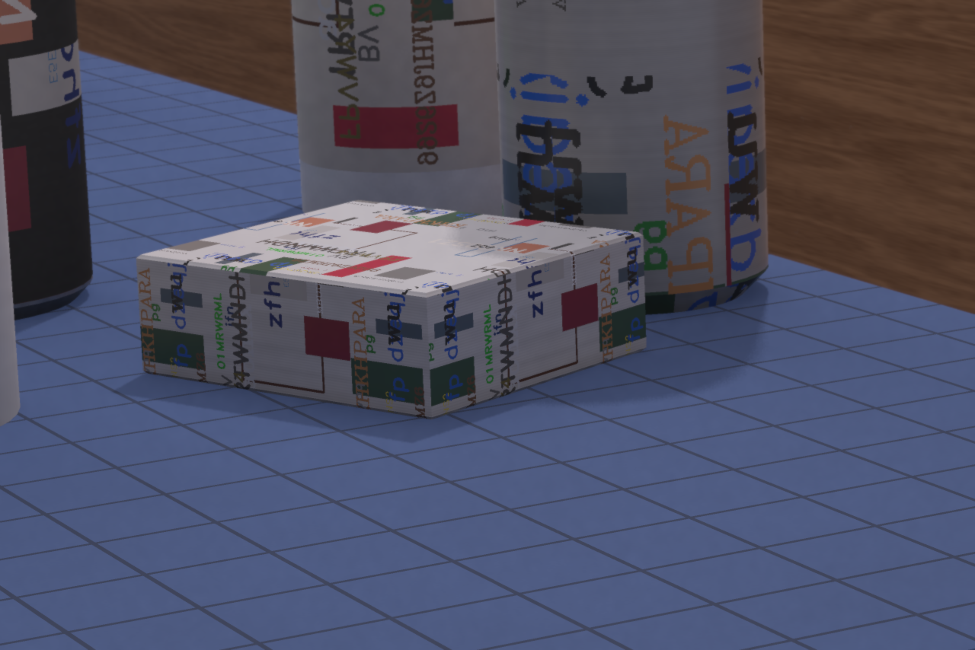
- depth at the surface at [431, 329]: 78.3 cm
- distant one of the surface at [270, 304], the surface at [772, 249]: the surface at [772, 249]
- camera range to the box seen at [392, 306]: 78.7 cm
- Distance (the box seen at [392, 306], the surface at [529, 215]): 10.3 cm
- camera range to the surface at [529, 215]: 88.3 cm
- depth to the surface at [880, 151]: 137.8 cm
